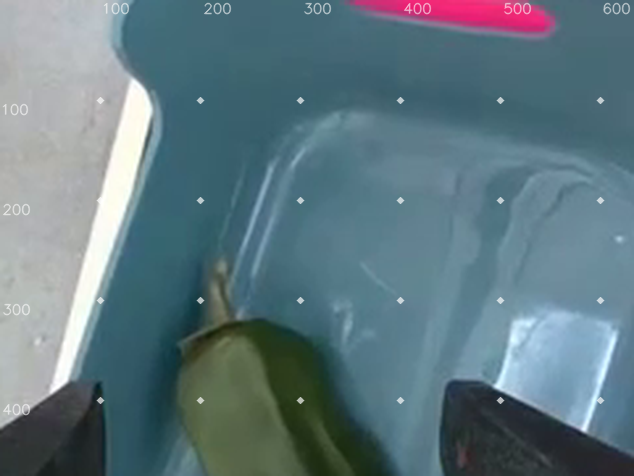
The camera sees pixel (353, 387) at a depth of 24.2 cm.
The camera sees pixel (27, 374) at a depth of 127.2 cm.
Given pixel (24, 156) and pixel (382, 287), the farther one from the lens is pixel (24, 156).
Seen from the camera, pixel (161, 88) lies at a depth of 21.7 cm.
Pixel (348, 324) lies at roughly 24.6 cm from the camera.
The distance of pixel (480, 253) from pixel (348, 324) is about 4.1 cm.
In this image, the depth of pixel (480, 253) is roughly 23.7 cm.
